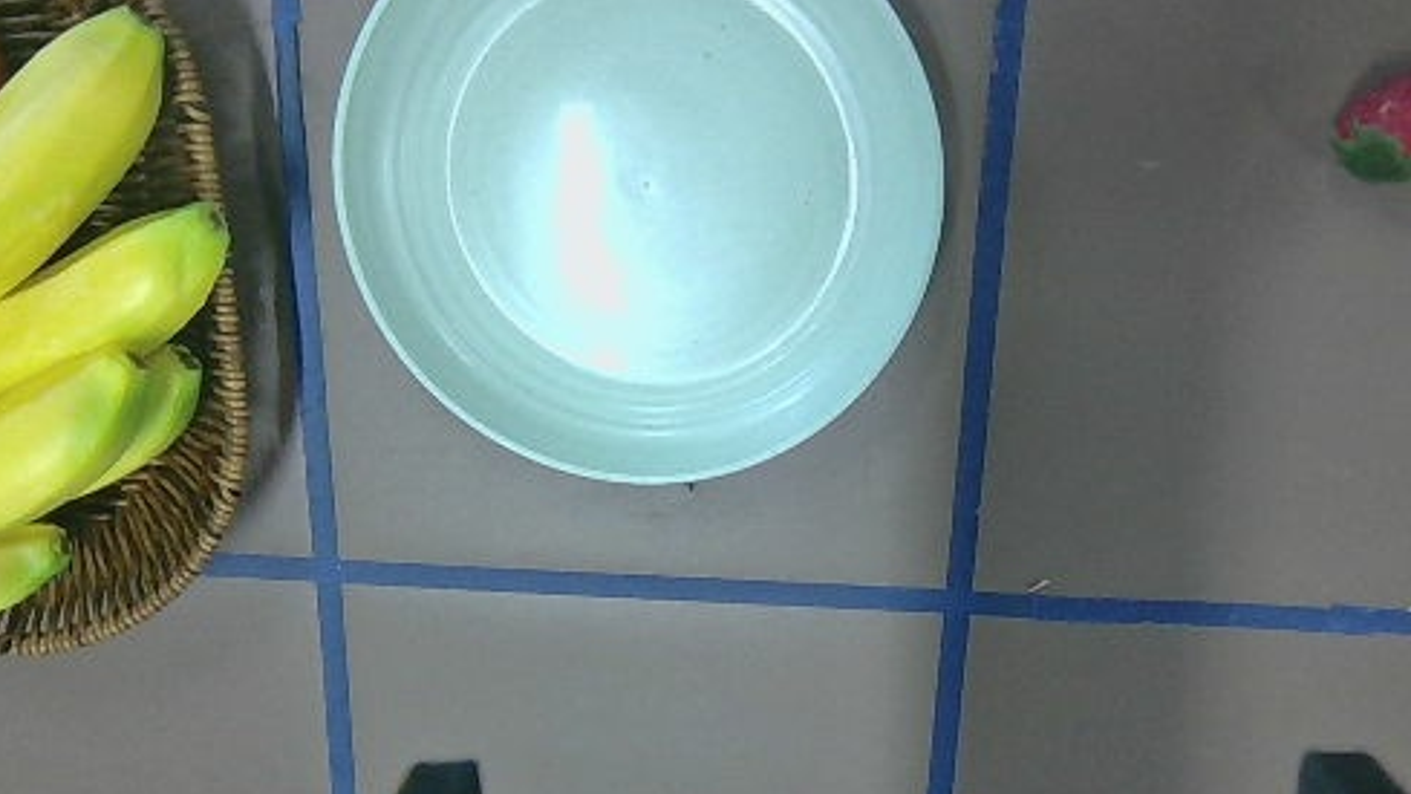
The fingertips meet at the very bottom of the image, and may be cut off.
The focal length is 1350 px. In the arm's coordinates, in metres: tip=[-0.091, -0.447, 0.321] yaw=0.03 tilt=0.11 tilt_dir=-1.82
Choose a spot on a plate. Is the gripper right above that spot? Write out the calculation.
Plate: pixel (639, 171)
Spot straight below the gripper: (871, 292)
Error right in the image ≈ -0.077 m
Error up in the image ≈ 0.040 m
Image right, in the arm's axes = (cos(yaw), sin(yaw)) = (cos(0.03), sin(0.03)) = (1.000, 0.030)
Image up, in the arm's axes = (-sin(yaw), cos(yaw)) = (-0.030, 1.000)
Move = error right × image right + error up × image up = -0.077 × (1.000, 0.030) + 0.040 × (-0.030, 1.000) = (-0.078, 0.038) m
Target = tip + move = (-0.091, -0.447) + (-0.078, 0.038) = (-0.169, -0.409) m
Length of the move = √((-0.078)² + 0.038²) = 0.087 m
Lined up (within 0.02 m)? 0.087 ≥ 0.02, so no
